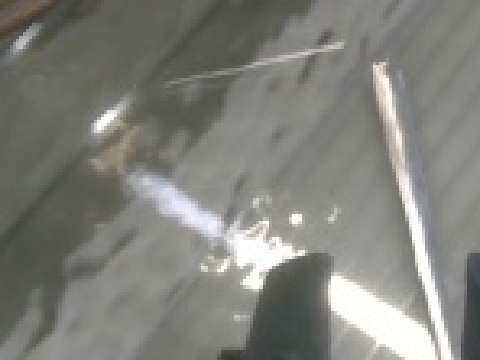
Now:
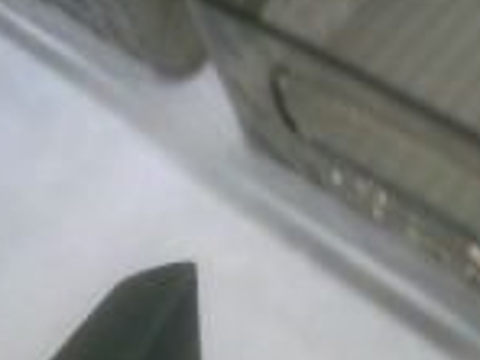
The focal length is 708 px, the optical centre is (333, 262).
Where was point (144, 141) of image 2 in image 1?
out of view
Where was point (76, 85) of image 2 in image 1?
out of view
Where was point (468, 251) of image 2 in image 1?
out of view
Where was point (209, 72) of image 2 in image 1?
hidden
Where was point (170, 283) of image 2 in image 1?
on the gripper
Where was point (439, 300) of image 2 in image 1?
out of view
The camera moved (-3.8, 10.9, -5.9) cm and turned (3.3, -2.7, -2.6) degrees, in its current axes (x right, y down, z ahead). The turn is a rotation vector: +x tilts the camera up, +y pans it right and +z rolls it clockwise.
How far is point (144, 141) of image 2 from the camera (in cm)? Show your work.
Match in image 1: out of view, so can't triangulate
Depth ≈ 26.7 cm
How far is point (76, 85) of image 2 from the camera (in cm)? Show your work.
Match in image 1: out of view, so can't triangulate
Depth ≈ 28.3 cm
